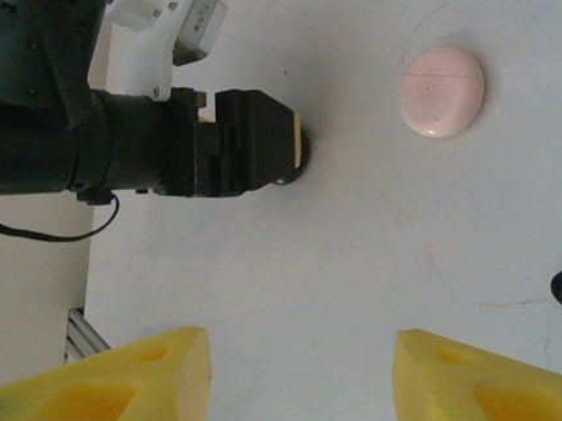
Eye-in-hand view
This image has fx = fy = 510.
The round pink disc at (441, 91) is roughly 47mm across.
